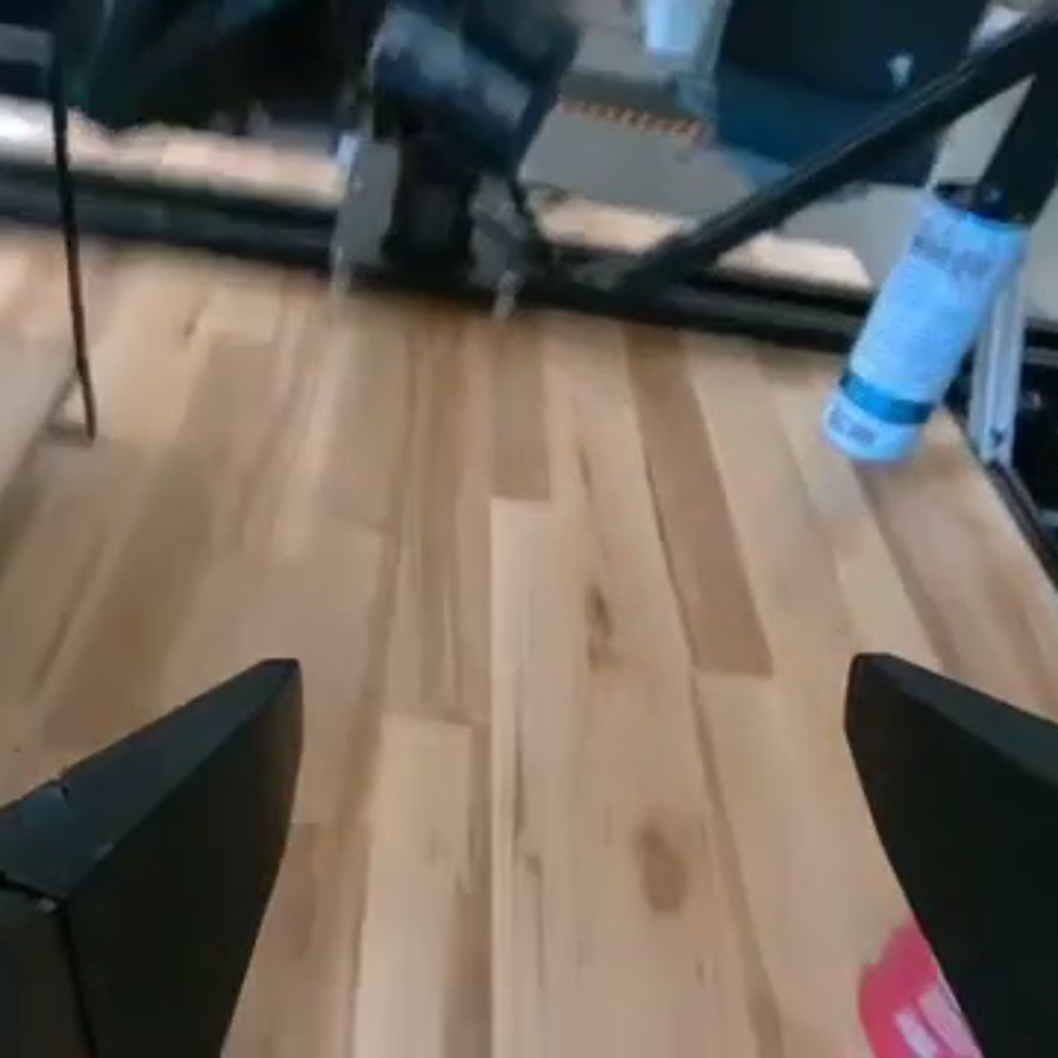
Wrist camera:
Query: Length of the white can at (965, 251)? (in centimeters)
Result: Approximately 14.8 cm.
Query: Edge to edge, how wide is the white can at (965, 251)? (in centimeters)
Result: Approximately 5.6 cm.
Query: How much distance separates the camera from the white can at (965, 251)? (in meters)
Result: Approximately 0.489 m.
